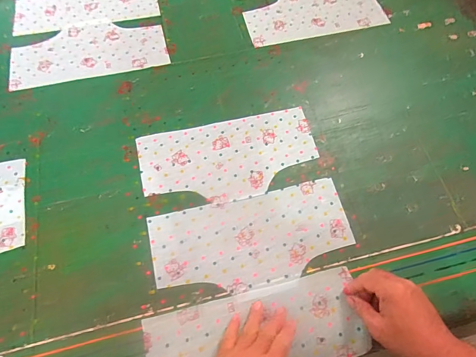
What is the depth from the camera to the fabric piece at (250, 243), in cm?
54.4
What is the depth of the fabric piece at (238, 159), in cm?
61.1
